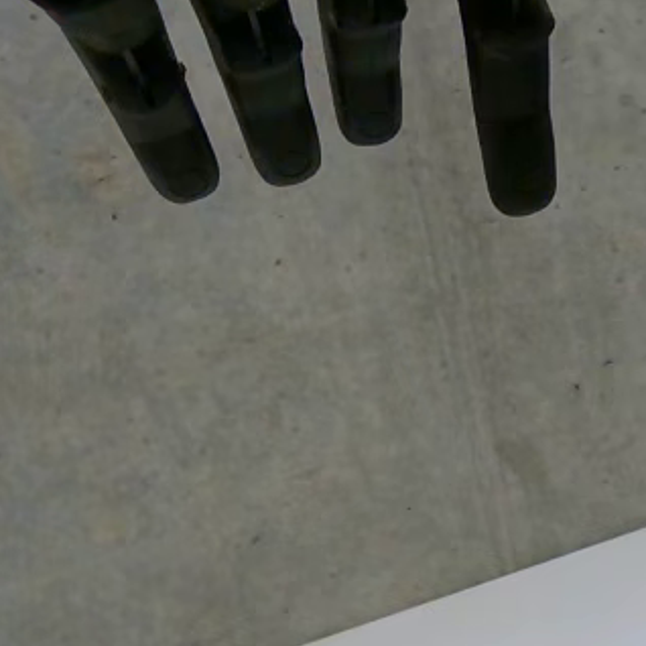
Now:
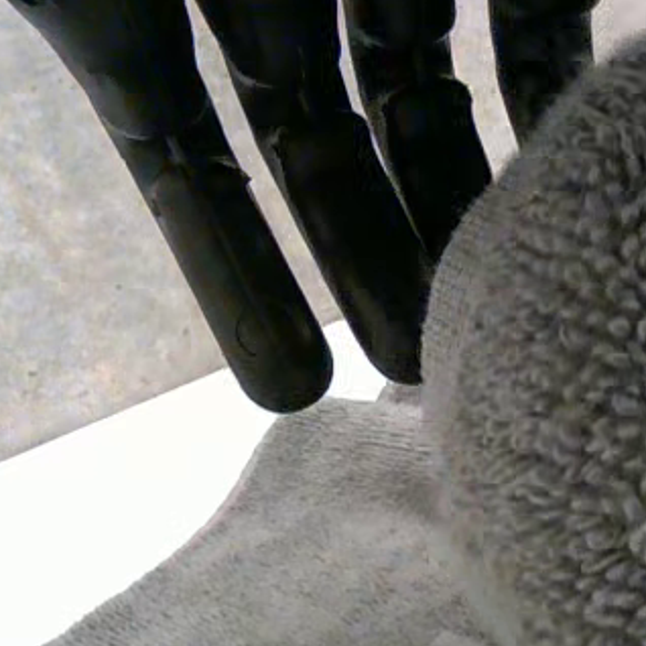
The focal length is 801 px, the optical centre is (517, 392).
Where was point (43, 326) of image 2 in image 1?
[348, 536]
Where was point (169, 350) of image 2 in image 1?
[440, 564]
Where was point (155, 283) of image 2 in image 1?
[438, 507]
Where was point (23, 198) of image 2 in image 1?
[353, 433]
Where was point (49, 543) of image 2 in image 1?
out of view
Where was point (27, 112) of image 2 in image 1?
[368, 367]
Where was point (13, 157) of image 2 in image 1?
[352, 401]
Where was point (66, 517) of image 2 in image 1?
out of view
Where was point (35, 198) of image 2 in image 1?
[362, 433]
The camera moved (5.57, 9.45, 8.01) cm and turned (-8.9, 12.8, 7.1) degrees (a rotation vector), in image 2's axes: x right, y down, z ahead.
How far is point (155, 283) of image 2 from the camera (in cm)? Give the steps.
Same point in image 1: (438, 507)
Lens distortion: small
With the camera's turn undone = (438, 507) rotated by (8.9, -12.8, -7.1) degrees = (260, 405)
Parallax in y = 405 - 283 = 122 px
Pixels from centre = 405 - 392 = 13 px
Depth = (focal length * move down - pixels from centre * move ahead) / parallax = (801 * 9.45 - 13 * 8.01) / 122 = (7569.45 - 104.13) / 122 = 7465.32 / 122 = 61.2 cm
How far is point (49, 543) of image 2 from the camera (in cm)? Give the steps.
Same point in image 1: out of view, so can't triangulate
Depth by eye ≈ 40.9 cm
